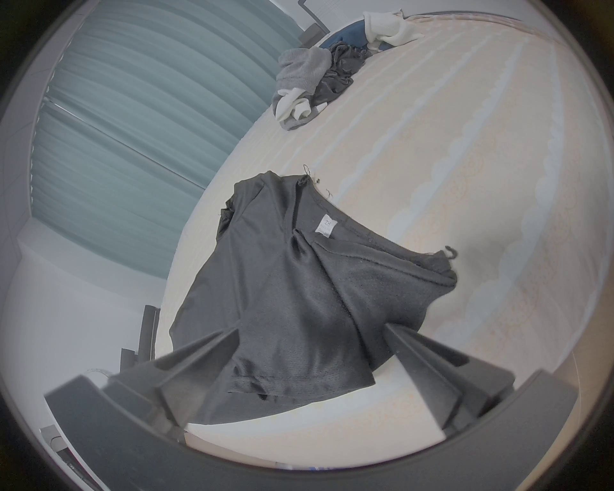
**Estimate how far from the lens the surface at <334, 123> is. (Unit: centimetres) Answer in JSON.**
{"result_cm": 23.4}

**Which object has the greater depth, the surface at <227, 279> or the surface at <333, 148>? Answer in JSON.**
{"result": "surface at <227, 279>"}

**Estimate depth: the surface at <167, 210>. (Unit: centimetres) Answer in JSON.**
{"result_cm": 141.0}

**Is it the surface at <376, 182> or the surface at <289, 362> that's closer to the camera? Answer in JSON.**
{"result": "surface at <289, 362>"}

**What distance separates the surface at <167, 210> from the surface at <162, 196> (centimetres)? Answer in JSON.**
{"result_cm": 17.4}

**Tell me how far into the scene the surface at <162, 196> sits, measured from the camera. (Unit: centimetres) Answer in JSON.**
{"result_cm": 129.6}

